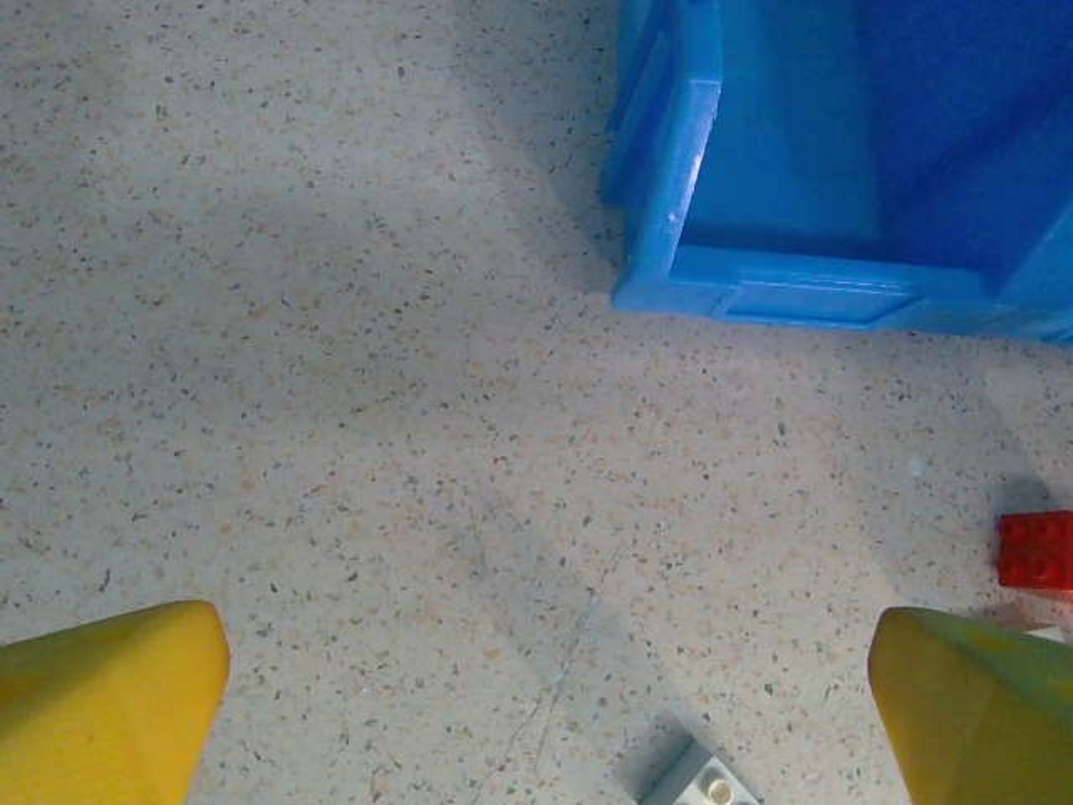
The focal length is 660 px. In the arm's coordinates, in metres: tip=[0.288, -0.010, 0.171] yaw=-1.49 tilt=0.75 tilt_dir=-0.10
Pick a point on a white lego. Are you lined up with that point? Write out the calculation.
White lego: pixel (696, 780)
Where the gripper would land if it went straight down: (475, 602)
Offset right in the picture ≈ 0.077 m
Offset up in the picture ≈ -0.059 m
Picture right, in the arm's axes = (cos(yaw), sin(yaw)) = (cos(-1.49), sin(-1.49)) = (0.081, -0.997)
Picture up, in the arm's axes = (-sin(yaw), cos(yaw)) = (0.997, 0.081)
Move = offset right × picture right + offset up × picture up = 0.077 × (0.081, -0.997) + (-0.059) × (0.997, 0.081) = (-0.053, -0.082) m
New position = tip + move = (0.288, -0.010) + (-0.053, -0.082) = (0.235, -0.092) m
Distance to move = √((-0.053)² + (-0.082)²) = 0.098 m
Lined up (within 0.02 m)? 0.098 ≥ 0.02, so no
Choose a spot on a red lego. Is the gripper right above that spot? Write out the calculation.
Red lego: pixel (1036, 550)
Where the gripper would land if it went straight down: (475, 602)
Offset right in the picture ≈ 0.226 m
Offset up in the picture ≈ 0.021 m
Picture right, in the arm's axes = (cos(yaw), sin(yaw)) = (cos(-1.49), sin(-1.49)) = (0.081, -0.997)
Picture up, in the arm's axes = (-sin(yaw), cos(yaw)) = (0.997, 0.081)
Move = offset right × picture right + offset up × picture up = 0.226 × (0.081, -0.997) + 0.021 × (0.997, 0.081) = (0.039, -0.224) m
New position = tip + move = (0.288, -0.010) + (0.039, -0.224) = (0.327, -0.234) m
Distance to move = √(0.039² + (-0.224)²) = 0.227 m
Lined up (within 0.02 m)? 0.227 ≥ 0.02, so no
